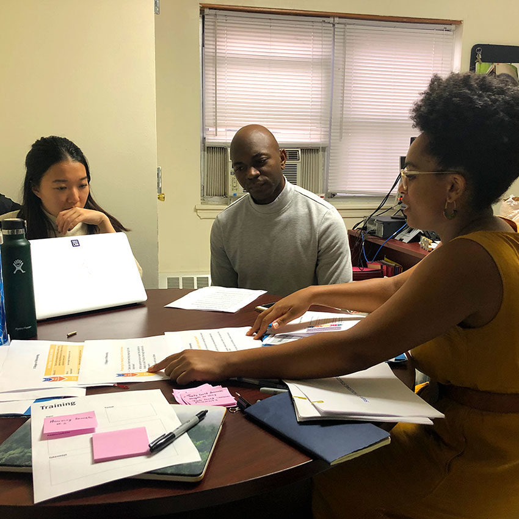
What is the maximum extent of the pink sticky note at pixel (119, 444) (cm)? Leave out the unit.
8.0
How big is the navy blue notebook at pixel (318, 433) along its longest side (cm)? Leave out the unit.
22.2
